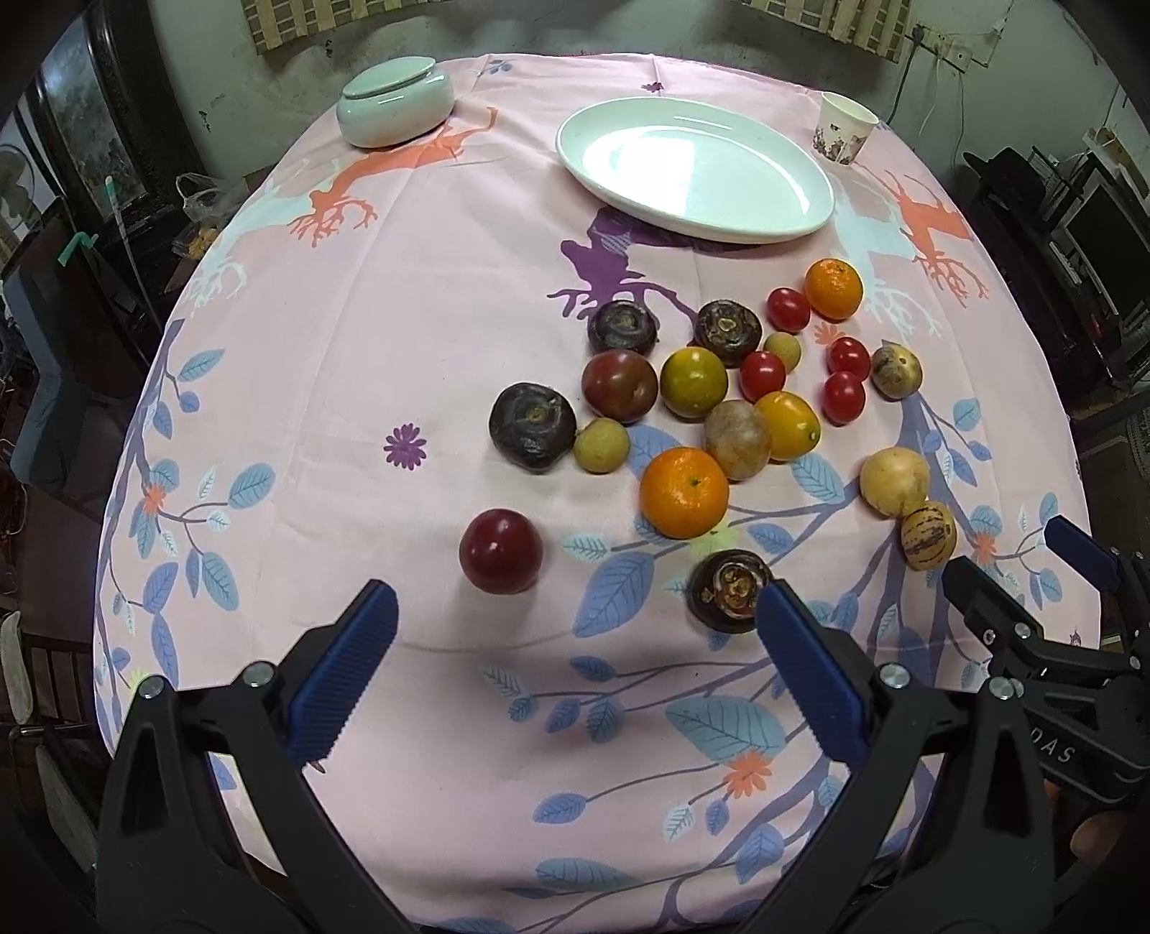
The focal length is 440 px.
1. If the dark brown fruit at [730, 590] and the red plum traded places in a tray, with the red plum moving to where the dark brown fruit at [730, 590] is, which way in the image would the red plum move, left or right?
Right
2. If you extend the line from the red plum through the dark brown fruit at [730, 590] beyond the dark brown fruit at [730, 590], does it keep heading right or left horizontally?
Right
